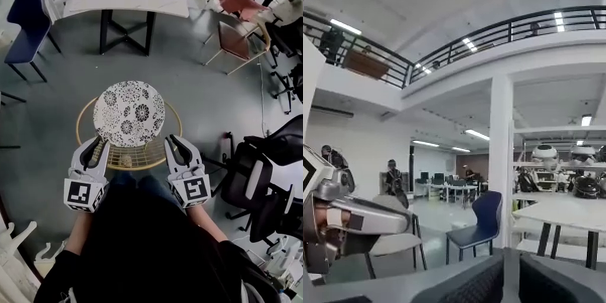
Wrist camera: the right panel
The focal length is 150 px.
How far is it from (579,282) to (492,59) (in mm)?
2440

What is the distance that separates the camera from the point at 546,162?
57.39 inches

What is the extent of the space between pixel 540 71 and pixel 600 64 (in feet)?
2.434

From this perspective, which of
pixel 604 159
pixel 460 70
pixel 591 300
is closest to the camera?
pixel 591 300

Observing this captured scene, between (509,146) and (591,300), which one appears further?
(509,146)

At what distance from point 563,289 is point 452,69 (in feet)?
9.145

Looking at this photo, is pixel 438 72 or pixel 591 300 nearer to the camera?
pixel 591 300

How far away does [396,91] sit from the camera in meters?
3.503

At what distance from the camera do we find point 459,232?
141.1cm

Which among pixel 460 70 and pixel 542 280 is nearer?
pixel 542 280

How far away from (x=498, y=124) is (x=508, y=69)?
776 millimetres

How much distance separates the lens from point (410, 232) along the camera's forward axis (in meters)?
1.377

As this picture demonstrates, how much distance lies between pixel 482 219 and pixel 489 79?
1.825 metres

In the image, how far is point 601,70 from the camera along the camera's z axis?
120.0 centimetres

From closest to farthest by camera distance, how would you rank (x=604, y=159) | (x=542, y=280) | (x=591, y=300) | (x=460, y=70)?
(x=591, y=300)
(x=542, y=280)
(x=604, y=159)
(x=460, y=70)

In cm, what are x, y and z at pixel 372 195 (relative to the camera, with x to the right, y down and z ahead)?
(-210.3, 100.5, 375.5)

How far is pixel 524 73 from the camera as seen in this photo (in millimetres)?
1773

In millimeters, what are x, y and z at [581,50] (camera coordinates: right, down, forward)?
(1328, -1288, 1254)

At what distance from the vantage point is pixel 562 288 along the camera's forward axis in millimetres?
40

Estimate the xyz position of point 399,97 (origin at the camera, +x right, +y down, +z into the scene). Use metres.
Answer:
(-1.256, -1.204, 3.529)

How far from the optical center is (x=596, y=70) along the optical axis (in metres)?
1.243

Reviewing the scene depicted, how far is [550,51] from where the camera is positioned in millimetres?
1507

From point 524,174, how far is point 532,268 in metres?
2.181
